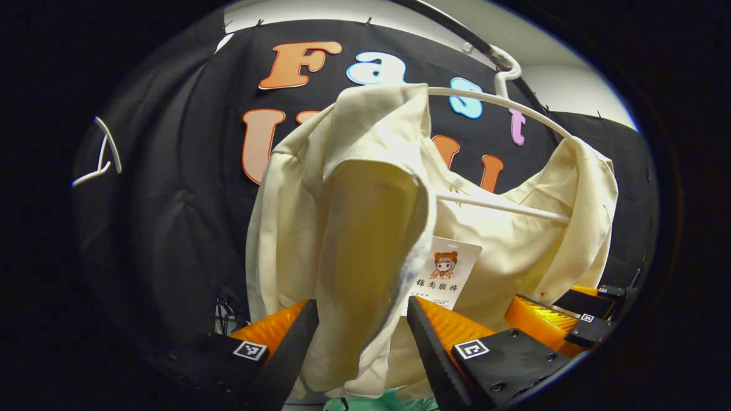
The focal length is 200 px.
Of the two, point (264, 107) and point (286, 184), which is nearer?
point (286, 184)

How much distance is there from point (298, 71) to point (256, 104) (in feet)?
0.688

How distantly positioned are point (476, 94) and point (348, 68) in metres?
0.682

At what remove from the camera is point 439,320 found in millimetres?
96

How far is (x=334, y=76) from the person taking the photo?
22.00 inches

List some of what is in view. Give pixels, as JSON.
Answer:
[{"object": "white hanger", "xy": [503, 100]}, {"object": "cream jacket", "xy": [363, 222]}, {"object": "paper tag", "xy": [444, 277]}]

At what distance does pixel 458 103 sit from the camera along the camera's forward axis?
624 millimetres

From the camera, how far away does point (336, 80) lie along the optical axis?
0.563 metres

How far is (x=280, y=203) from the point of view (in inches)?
5.51

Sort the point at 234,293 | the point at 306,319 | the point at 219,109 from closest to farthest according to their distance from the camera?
the point at 306,319
the point at 219,109
the point at 234,293

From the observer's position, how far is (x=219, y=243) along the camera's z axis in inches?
23.90

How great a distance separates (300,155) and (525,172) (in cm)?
108.9

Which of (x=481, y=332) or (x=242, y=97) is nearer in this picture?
(x=481, y=332)

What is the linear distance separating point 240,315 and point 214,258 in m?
0.411

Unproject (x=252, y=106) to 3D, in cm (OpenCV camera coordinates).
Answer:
(-40.2, -40.8, 52.6)

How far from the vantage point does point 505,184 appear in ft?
2.409

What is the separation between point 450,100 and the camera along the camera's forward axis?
2.024 feet

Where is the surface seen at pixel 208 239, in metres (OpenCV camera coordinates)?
(-0.604, 0.141, 0.563)
